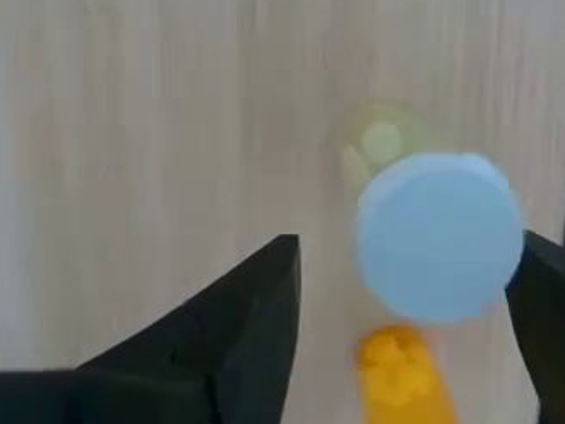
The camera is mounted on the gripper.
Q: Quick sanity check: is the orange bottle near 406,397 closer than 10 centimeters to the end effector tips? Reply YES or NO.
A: YES
